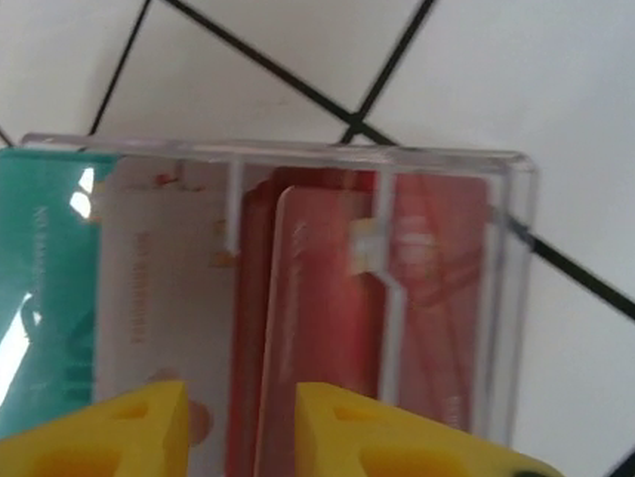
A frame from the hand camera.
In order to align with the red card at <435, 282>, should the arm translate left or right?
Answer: Right.
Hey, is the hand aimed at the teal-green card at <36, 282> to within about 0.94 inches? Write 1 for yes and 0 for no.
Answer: 0
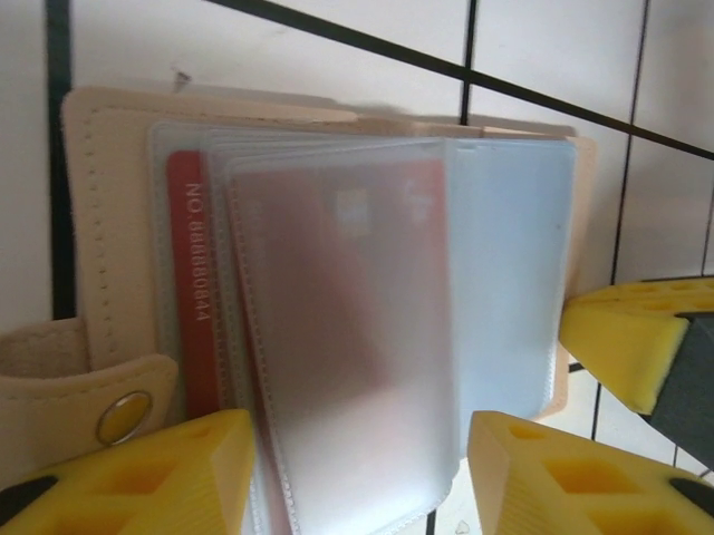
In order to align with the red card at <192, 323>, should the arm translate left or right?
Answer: Left.
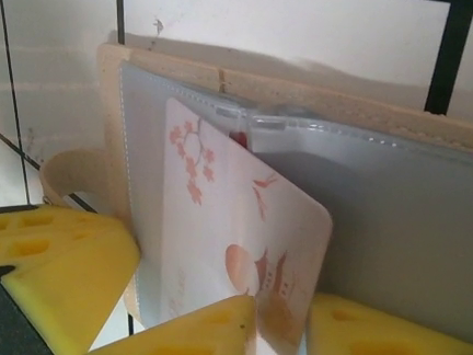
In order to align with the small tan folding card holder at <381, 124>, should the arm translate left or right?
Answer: Right.
